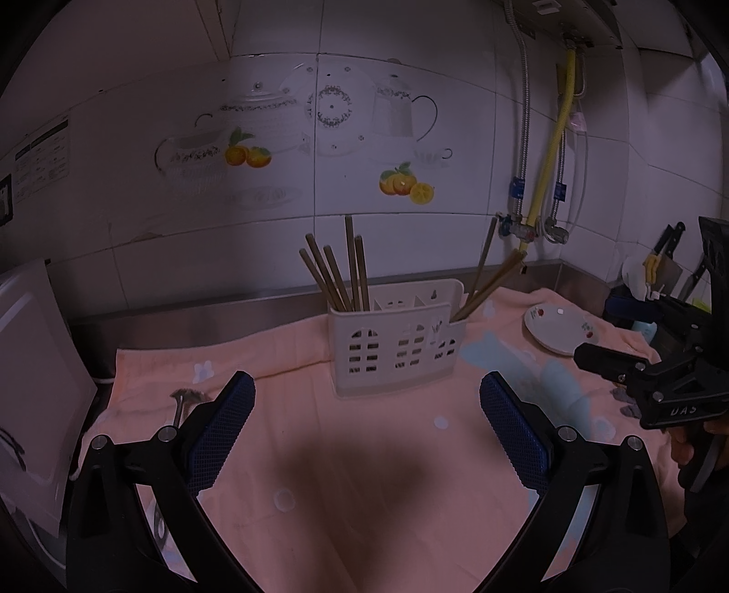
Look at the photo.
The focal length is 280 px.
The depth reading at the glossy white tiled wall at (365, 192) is 40.2 centimetres.
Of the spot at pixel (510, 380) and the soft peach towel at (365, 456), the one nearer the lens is the soft peach towel at (365, 456).
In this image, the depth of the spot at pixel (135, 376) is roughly 32.5 centimetres.
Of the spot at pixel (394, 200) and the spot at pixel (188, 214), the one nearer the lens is the spot at pixel (188, 214).
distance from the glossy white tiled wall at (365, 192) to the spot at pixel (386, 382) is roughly 27.7 centimetres
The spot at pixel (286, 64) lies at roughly 27.4 centimetres from the camera.
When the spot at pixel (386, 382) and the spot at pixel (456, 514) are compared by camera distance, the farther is the spot at pixel (386, 382).
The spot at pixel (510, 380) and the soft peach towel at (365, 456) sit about 26.9 centimetres from each other.
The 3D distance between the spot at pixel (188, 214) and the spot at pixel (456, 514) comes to 49.4 centimetres.
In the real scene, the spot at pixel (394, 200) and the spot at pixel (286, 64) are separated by 27.1 centimetres, point to point.
